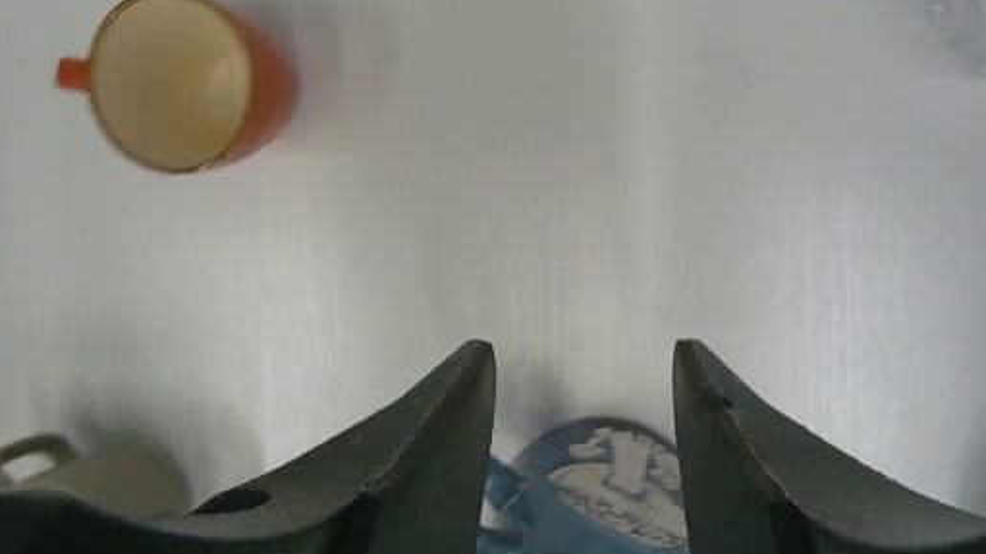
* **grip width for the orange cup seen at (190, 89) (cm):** 6.6
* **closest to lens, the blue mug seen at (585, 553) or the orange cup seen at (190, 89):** blue mug
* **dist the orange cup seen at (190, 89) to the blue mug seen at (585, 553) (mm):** 235
